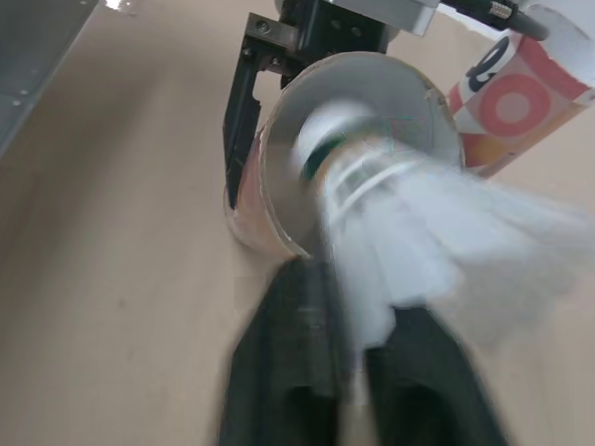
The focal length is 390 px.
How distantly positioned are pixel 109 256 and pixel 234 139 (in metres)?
0.093

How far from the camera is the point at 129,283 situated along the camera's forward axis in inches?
7.79

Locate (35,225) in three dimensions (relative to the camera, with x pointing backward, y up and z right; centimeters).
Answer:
(-18.8, -0.1, -12.6)

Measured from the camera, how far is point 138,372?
18.1cm

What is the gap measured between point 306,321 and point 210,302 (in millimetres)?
154

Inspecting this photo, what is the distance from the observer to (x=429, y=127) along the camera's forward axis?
138mm

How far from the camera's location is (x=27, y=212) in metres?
0.188

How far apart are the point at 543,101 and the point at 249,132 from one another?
16.8 cm

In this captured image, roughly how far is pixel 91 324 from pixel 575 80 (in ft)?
0.892

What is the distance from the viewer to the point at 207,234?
227 millimetres

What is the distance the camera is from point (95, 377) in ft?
0.567

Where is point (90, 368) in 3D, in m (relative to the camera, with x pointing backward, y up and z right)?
(-0.174, -0.065, -0.093)

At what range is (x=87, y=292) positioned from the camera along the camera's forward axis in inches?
7.39

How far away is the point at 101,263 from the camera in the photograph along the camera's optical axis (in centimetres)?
19.6

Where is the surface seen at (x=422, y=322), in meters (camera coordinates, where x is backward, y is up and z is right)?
(-0.065, -0.017, 0.021)

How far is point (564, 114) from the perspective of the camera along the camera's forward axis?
0.725ft
